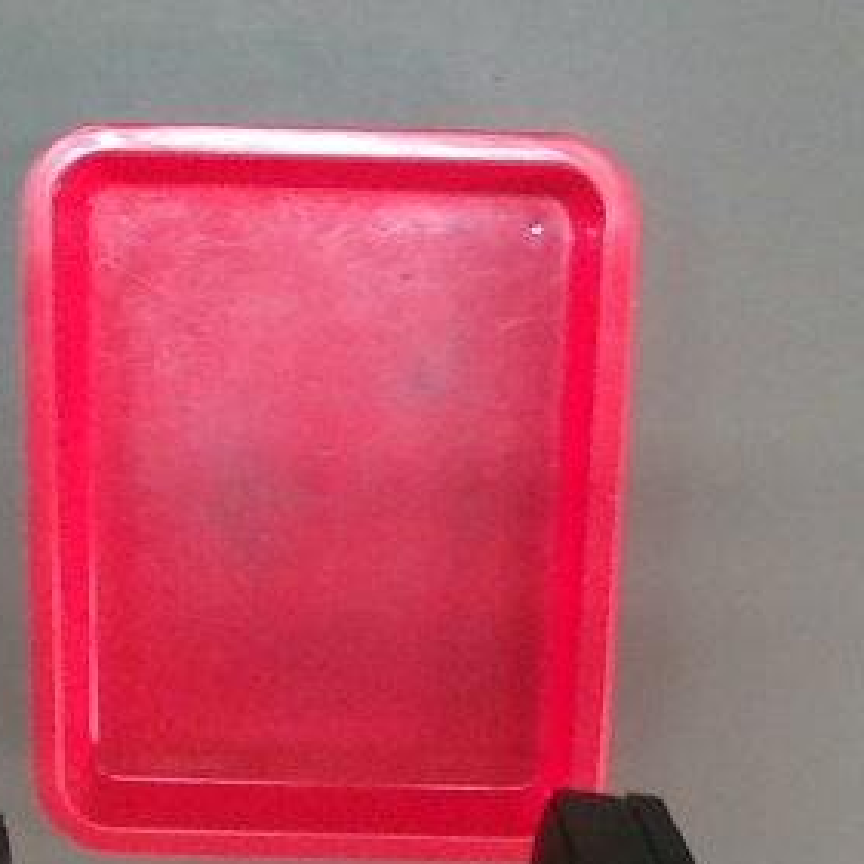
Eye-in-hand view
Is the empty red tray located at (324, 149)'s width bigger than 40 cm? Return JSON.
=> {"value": false}
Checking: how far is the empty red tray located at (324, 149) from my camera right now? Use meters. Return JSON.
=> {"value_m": 0.514}
